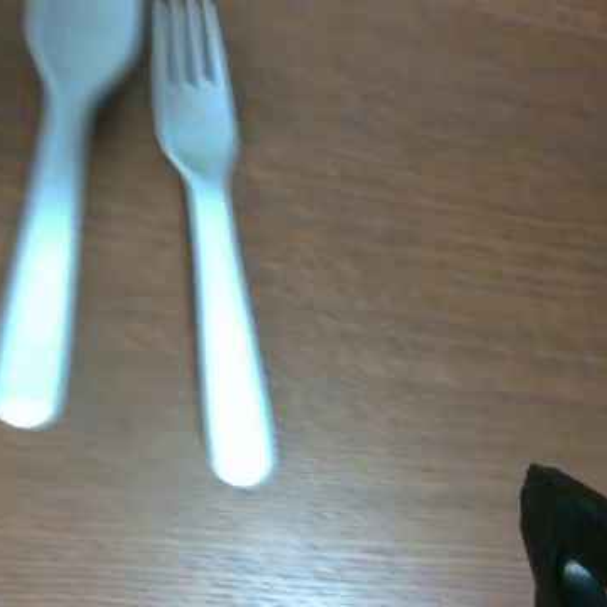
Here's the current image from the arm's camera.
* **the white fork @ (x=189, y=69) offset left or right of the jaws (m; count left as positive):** 0.014
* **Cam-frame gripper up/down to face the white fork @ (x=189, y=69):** up
